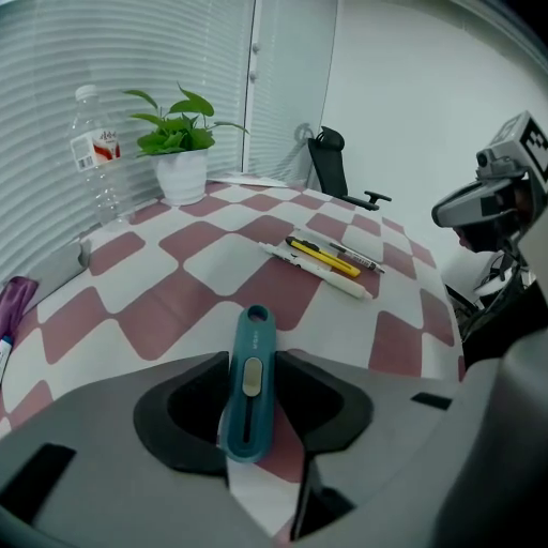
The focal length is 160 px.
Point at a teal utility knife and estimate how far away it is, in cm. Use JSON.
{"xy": [248, 411], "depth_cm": 8.3}
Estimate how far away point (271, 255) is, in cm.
19.7
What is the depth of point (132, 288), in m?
0.147
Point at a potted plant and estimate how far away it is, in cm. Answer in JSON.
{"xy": [178, 146], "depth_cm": 20.2}
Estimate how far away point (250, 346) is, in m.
0.105
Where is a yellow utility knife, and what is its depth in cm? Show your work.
Position in the image: (306, 246)
Endpoints: (287, 237), (359, 273)
Apparent size = √((359 − 287)² + (273 − 237)²) = 80 px
True size ≈ 10.2 cm
Distance = focal length × true size / apparent size = 160 × 10.2 / 80 = 20.4 cm
